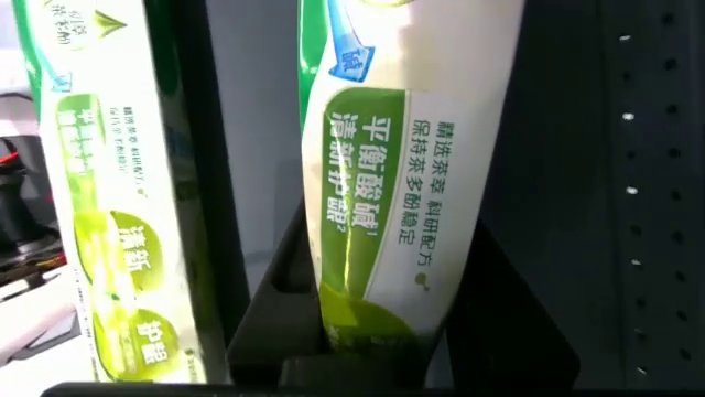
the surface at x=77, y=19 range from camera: 11 cm
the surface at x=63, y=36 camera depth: 11 cm
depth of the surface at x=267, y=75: 19 cm
